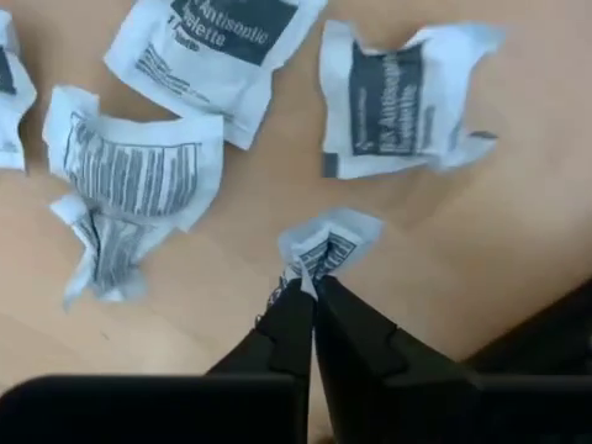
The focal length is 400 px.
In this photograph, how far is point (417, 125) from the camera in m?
0.120

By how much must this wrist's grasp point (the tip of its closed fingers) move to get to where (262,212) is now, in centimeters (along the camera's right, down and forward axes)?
(-1.6, -2.2, 3.1)

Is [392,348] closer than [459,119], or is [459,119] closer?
[392,348]

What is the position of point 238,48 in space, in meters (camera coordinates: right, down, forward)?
(-0.016, -0.049, 0.113)

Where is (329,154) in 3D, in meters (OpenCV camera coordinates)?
(0.011, -0.021, 0.129)

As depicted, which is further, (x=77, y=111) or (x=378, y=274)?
(x=378, y=274)

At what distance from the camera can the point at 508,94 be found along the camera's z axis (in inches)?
4.74

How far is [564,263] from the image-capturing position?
148 millimetres

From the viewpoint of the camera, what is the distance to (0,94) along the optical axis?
0.117 meters

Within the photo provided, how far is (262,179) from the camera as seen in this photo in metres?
0.134

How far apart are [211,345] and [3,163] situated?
0.106 m

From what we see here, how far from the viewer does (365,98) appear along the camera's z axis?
4.68 inches

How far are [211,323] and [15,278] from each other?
0.268ft

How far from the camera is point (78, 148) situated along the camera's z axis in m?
0.115

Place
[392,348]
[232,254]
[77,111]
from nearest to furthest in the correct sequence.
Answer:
[392,348], [77,111], [232,254]

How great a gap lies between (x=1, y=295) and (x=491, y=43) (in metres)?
0.199

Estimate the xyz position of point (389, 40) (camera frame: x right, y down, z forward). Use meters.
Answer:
(0.026, -0.051, 0.113)

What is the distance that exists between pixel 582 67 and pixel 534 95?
13 millimetres

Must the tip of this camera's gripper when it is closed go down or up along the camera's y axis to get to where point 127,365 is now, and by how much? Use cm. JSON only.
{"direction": "down", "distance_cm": 4.7}

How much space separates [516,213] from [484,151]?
2.8 cm

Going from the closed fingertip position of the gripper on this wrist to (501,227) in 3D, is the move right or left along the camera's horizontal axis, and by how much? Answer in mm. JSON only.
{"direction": "right", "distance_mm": 67}

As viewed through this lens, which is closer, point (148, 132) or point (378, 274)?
point (148, 132)

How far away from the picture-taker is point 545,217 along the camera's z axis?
0.140 meters

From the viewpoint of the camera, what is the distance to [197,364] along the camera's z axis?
6.96 inches

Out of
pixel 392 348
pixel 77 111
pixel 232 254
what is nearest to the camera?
pixel 392 348

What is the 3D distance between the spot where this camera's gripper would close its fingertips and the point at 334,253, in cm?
1.8

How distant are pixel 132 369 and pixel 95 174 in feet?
0.338
